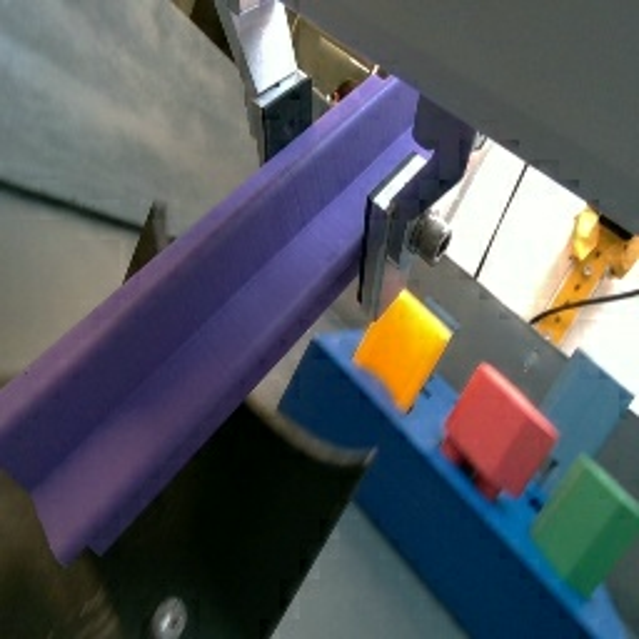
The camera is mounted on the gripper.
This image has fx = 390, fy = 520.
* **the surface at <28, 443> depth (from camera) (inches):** 4
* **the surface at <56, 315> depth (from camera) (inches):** 8
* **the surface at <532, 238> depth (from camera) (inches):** 23
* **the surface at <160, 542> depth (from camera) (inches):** 5
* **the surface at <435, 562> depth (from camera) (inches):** 9
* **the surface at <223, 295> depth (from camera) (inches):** 5
